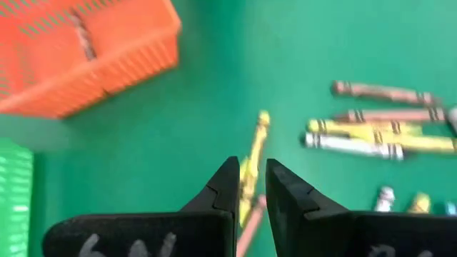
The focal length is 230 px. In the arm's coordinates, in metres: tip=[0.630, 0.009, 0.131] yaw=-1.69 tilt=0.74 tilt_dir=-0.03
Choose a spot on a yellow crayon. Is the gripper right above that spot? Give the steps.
Yellow crayon: pixel (251, 171)
Going straight down, the gripper lands at: (252, 190)
Gap right in the image ≈ -0.001 m
Gap up in the image ≈ 0.014 m
Image right, in the arm's axes = (cos(yaw), sin(yaw)) = (cos(-1.69), sin(-1.69)) = (-0.119, -0.993)
Image up, in the arm's axes = (-sin(yaw), cos(yaw)) = (0.993, -0.119)
Move = gap right × image right + gap up × image up = -0.001 × (-0.119, -0.993) + 0.014 × (0.993, -0.119) = (0.014, -0.001) m
Goal = tip + move = (0.630, 0.009) + (0.014, -0.001) = (0.644, 0.008) m
Distance to move = √(0.014² + (-0.001)²) = 0.014 m
Lined up (within 0.02 m)? 0.014 < 0.02, so yes
